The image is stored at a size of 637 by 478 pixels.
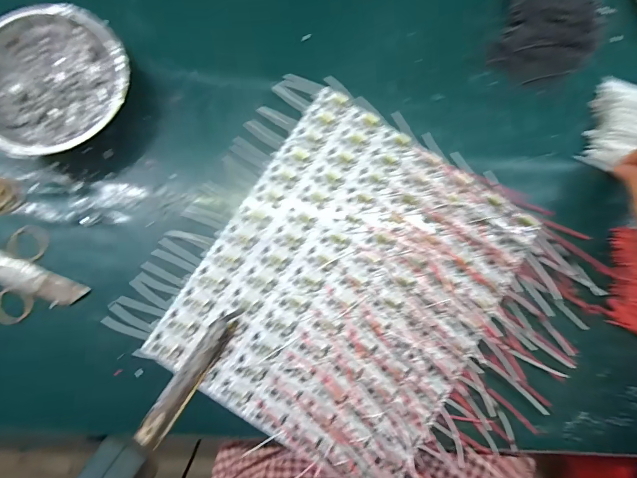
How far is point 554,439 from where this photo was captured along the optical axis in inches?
12.24

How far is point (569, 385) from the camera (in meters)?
0.316

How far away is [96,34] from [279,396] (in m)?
0.342

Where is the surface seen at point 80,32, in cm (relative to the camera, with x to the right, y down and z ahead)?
(-20.3, -17.6, 29.8)

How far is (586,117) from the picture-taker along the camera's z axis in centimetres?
36.7

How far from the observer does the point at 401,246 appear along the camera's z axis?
1.061 ft

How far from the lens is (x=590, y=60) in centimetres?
37.5

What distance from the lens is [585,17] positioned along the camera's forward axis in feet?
1.195

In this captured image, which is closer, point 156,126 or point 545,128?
point 156,126

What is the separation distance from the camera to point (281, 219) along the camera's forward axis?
1.048ft

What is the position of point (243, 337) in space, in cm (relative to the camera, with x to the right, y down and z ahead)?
(-6.6, 8.6, 30.0)

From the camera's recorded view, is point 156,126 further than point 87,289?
Yes

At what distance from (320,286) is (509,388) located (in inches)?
7.40

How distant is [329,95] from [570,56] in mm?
249

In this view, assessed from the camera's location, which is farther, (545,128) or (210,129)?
(545,128)

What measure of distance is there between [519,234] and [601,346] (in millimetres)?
126

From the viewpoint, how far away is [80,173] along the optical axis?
30.8 centimetres

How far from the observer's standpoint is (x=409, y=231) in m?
0.325

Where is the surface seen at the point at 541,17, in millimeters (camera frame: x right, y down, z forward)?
(222, -221, 368)

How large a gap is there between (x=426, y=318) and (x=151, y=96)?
324 mm

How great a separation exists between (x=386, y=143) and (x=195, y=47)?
0.205m
